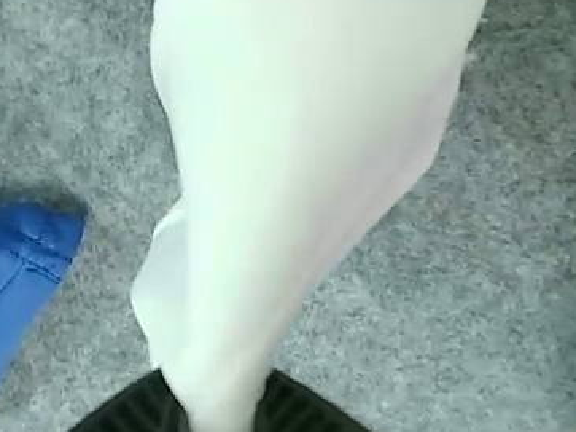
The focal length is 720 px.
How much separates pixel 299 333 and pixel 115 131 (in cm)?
8.1

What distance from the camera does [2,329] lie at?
0.20 metres

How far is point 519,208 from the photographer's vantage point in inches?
8.01

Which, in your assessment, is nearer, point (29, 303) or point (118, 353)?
point (29, 303)

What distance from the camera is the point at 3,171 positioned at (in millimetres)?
210

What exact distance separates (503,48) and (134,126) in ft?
0.34

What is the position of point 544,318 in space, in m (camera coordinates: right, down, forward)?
(0.074, 0.030, 0.210)

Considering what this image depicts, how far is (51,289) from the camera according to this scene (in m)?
0.20

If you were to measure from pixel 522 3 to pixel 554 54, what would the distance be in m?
0.02

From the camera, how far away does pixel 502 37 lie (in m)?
0.19

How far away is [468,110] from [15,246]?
0.13 m

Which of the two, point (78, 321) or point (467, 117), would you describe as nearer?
point (467, 117)

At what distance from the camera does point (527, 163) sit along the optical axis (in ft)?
0.66

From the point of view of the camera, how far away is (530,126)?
0.647 feet

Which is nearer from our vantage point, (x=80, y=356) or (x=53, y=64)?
(x=53, y=64)

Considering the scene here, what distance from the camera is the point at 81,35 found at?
0.20 meters

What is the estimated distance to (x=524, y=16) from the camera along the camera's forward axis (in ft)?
0.62

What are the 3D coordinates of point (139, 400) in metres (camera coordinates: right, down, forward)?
(-0.024, 0.030, 0.116)

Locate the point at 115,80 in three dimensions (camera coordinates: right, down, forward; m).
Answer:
(-0.048, -0.038, 0.201)

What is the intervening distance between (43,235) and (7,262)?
0.48 inches
